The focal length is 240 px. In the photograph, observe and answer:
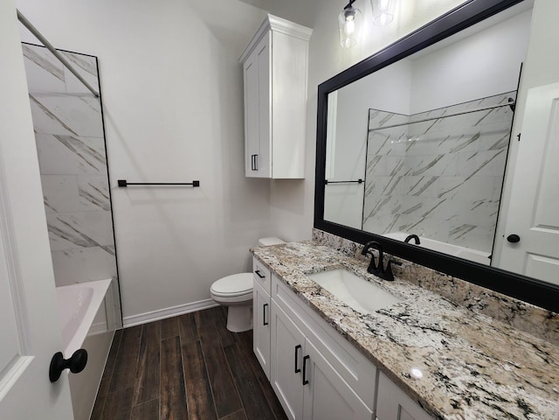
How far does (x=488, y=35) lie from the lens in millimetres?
911

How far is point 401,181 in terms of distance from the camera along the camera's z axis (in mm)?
1354

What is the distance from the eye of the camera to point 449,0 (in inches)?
37.6

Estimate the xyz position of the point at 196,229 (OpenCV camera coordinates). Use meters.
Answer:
(-0.81, 0.19, 2.29)

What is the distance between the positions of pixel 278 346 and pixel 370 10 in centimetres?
190

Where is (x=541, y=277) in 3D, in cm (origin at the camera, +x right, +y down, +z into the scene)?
(86, 22, 78)

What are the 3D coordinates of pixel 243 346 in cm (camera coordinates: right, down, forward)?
(-29, 108, 189)

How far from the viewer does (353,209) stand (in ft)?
5.29

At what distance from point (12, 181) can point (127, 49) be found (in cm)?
197

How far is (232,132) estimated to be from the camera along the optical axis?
2.31 metres

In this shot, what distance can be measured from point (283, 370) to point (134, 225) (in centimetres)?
166

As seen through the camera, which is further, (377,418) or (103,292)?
(103,292)

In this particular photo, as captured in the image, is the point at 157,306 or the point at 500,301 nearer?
the point at 500,301

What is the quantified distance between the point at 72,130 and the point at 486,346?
2.61 metres

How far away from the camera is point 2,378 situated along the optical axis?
40 cm

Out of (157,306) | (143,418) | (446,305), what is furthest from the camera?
(157,306)

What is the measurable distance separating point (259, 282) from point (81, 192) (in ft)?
5.10

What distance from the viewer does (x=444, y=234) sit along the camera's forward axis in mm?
1115

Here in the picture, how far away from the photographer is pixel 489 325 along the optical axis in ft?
2.70

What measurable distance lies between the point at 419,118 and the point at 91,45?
232 cm

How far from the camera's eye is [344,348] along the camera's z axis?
0.81 metres

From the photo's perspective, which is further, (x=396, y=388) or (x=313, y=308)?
(x=313, y=308)

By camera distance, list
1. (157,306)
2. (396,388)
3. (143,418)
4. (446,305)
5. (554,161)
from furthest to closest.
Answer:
(157,306), (143,418), (446,305), (554,161), (396,388)
